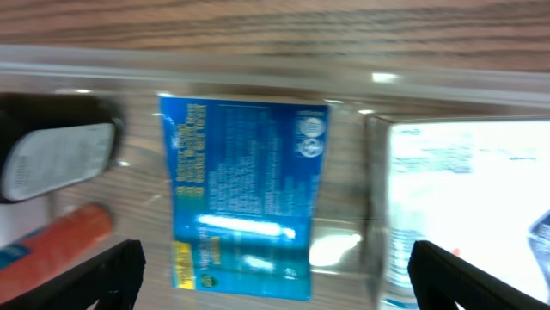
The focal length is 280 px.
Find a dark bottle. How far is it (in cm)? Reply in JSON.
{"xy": [60, 128], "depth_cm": 13.2}
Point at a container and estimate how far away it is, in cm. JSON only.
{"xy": [365, 90], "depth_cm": 16.2}
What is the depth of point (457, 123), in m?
0.12
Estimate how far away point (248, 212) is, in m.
0.14
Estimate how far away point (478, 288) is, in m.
0.06
